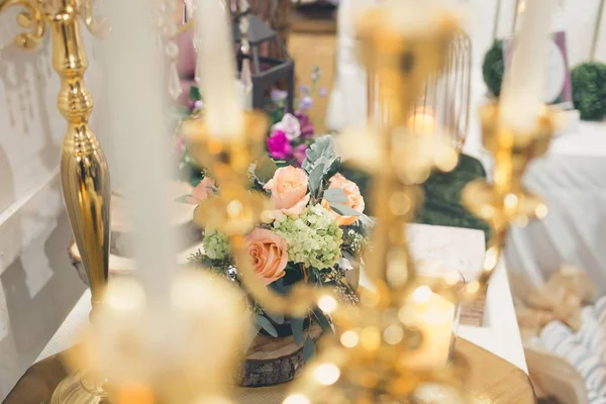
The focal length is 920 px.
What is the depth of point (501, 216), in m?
0.91
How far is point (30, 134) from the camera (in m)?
1.48
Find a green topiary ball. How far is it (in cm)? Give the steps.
Position in the image: (494, 68)
Opposite edges: (493, 94), (497, 39)
Span in the image = √((497 − 493)² + (94 − 39)²) = 55 px
Physical span ≈ 14.3 cm
Distance from the camera = focal length × physical span / span in the image = 920 × 14.3 / 55 = 239.2 cm
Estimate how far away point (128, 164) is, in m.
0.60
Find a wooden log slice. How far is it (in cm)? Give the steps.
Position in the image: (122, 261)
Opposite edges: (72, 264), (203, 249)
Span in the image = √((203 − 72)² + (264 − 249)²) = 132 px
Physical span ≈ 19.7 cm
Distance from the camera = focal length × physical span / span in the image = 920 × 19.7 / 132 = 137.3 cm
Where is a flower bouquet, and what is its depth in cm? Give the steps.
Position in the image: (295, 236)
Opposite edges: (271, 335), (319, 137)
Span in the image = √((319 − 271)² + (335 − 137)²) = 204 px
Physical span ≈ 24.7 cm
Distance from the camera = focal length × physical span / span in the image = 920 × 24.7 / 204 = 111.4 cm
